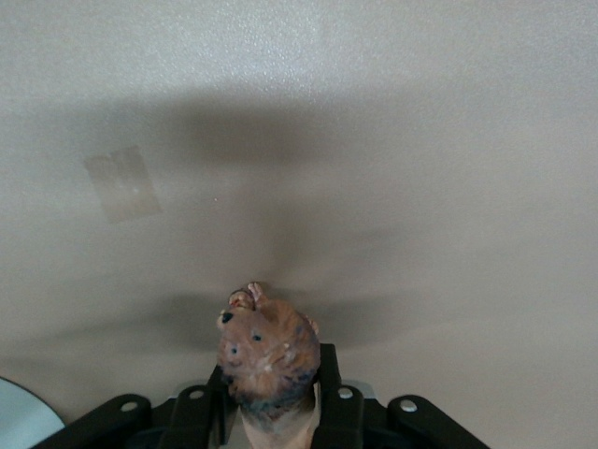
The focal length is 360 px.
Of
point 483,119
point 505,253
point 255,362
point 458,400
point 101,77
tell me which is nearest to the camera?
point 255,362

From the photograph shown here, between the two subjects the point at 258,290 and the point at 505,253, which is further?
the point at 505,253

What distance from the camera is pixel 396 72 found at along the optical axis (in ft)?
0.494

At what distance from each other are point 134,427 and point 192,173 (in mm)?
95

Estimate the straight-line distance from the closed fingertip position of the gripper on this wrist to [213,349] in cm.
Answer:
4.1

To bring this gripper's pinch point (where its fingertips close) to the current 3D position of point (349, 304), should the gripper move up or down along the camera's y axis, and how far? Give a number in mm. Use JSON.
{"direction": "up", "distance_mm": 23}

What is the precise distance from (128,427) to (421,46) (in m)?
0.171

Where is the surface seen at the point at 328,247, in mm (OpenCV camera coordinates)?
(13, 9, 174)

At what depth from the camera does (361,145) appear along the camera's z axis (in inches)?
6.26

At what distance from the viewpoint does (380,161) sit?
163mm

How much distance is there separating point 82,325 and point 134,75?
0.386 feet

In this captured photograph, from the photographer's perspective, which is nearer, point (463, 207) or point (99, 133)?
point (99, 133)

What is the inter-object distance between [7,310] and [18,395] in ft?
0.147

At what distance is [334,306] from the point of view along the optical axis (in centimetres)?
18.5

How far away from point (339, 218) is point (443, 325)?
88 mm

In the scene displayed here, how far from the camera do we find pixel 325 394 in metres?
0.119

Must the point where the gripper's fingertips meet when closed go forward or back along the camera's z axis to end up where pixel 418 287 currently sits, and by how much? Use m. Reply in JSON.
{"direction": "forward", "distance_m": 0.023}

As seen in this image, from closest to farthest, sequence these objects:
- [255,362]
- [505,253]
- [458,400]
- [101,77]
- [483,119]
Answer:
1. [255,362]
2. [101,77]
3. [483,119]
4. [505,253]
5. [458,400]

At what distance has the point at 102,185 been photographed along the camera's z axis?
15.2 cm

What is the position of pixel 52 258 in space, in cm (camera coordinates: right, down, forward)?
(-11.0, 1.3, 15.9)

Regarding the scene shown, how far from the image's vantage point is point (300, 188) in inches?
6.39

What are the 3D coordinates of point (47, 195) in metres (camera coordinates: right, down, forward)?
(-0.106, -0.014, 0.150)

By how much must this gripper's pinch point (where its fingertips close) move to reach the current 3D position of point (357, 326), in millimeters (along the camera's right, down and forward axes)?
(40, -10, 27)

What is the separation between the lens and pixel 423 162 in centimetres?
16.5

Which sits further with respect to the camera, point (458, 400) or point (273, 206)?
point (458, 400)

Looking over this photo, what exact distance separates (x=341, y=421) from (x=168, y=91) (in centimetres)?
13.2

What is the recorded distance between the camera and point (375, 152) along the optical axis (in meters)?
0.161
